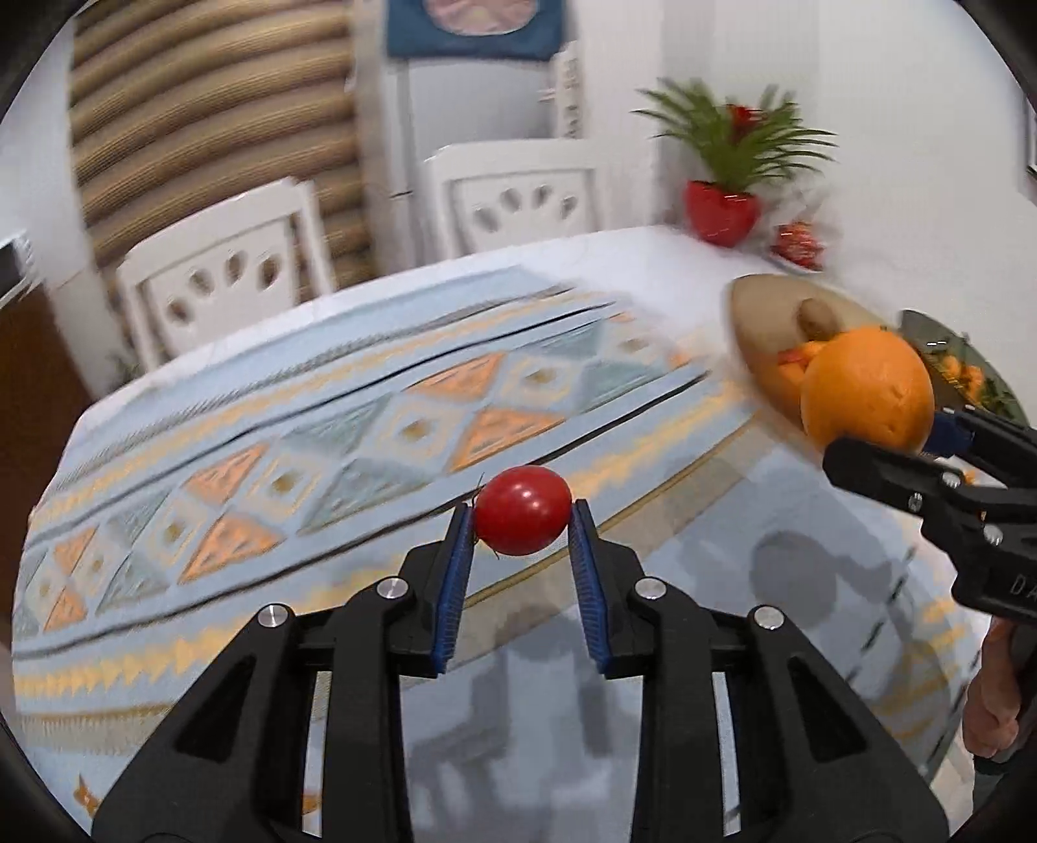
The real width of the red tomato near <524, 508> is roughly 0.03 m.
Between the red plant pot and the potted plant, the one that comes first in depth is the potted plant.
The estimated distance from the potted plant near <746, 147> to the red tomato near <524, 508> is 0.74 m.
